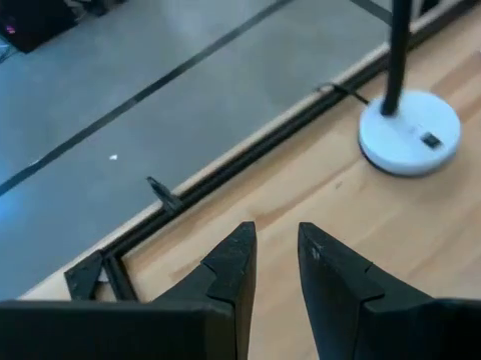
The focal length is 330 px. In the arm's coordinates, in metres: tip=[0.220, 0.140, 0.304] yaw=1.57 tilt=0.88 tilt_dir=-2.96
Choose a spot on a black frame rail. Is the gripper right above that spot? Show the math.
Black frame rail: pixel (103, 260)
Going straight down, the gripper lands at: (321, 328)
Offset right in the image ≈ -0.294 m
Offset up in the image ≈ 0.094 m
Image right, in the arm's axes = (cos(yaw), sin(yaw)) = (cos(1.57), sin(1.57)) = (0.001, 1.000)
Image up, in the arm's axes = (-sin(yaw), cos(yaw)) = (-1.000, 0.001)
Move = offset right × image right + offset up × image up = -0.294 × (0.001, 1.000) + 0.094 × (-1.000, 0.001) = (-0.094, -0.294) m
New position = tip + move = (0.220, 0.140) + (-0.094, -0.294) = (0.126, -0.154) m
Distance to move = √((-0.094)² + (-0.294)²) = 0.309 m
Lined up (within 0.02 m)? 0.309 ≥ 0.02, so no
